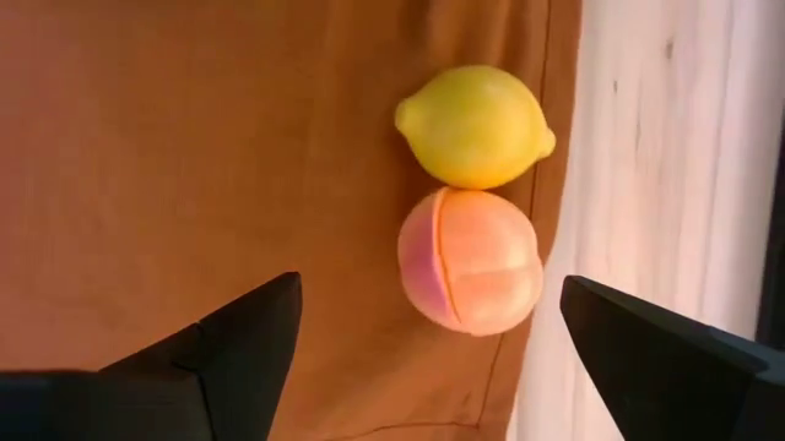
**Question:** How wide is the peach-coloured fruit, for grasping purposes in metres? Digits only.
**Answer:** 0.053

**Question:** How far away from the viewer does the peach-coloured fruit sit in metres? Digits only.
**Answer:** 0.134

